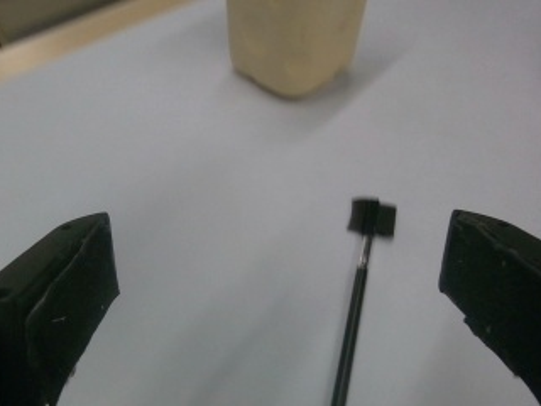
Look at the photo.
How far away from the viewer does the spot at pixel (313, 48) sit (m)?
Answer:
roughly 0.252 metres
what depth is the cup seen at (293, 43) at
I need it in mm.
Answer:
roughly 245 millimetres
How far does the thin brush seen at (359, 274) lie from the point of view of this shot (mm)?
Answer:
roughly 194 millimetres
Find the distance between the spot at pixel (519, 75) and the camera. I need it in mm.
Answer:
roughly 315 millimetres
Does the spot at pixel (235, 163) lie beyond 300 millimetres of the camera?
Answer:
no
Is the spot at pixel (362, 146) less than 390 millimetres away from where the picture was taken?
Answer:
yes
